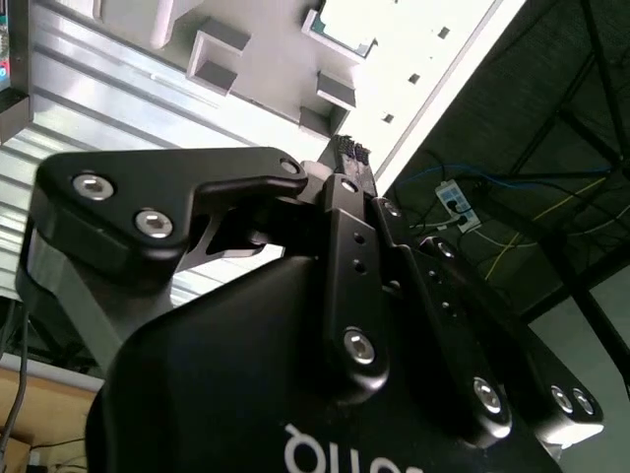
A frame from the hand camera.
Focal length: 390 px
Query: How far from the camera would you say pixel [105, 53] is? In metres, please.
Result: Roughly 0.323 metres.
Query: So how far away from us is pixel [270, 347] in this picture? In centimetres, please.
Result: Roughly 7.1 centimetres.
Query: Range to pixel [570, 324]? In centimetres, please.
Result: Roughly 154.6 centimetres.
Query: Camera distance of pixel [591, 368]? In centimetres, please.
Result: Roughly 142.2 centimetres.
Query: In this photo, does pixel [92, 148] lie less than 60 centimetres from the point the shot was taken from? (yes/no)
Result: Yes.
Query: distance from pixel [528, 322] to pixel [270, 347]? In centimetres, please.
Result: Roughly 194.2 centimetres.
